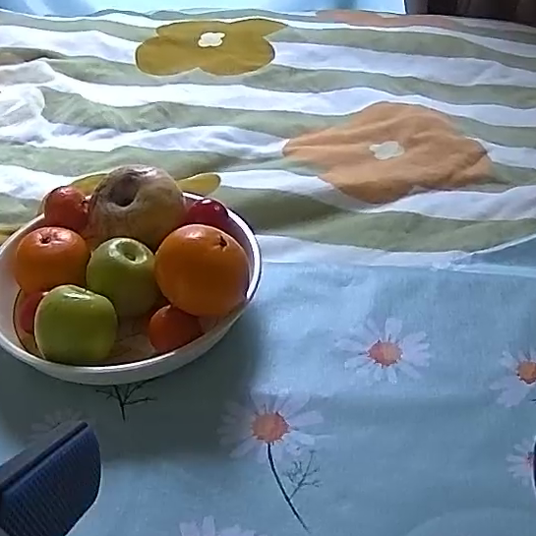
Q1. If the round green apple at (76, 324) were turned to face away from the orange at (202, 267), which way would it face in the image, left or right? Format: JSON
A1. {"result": "left"}

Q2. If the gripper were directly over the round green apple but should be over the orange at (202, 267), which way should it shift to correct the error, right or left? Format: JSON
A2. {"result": "right"}

